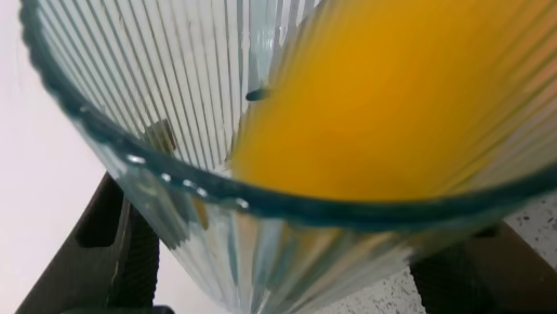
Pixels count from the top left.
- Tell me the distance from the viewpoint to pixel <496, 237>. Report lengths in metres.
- 0.078 m
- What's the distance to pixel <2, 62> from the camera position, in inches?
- 11.4 in
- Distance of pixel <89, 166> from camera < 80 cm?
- yep
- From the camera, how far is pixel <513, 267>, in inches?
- 2.9 in
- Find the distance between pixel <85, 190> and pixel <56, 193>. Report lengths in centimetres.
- 2.9 cm
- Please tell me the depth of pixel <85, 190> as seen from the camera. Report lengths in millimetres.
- 354 mm
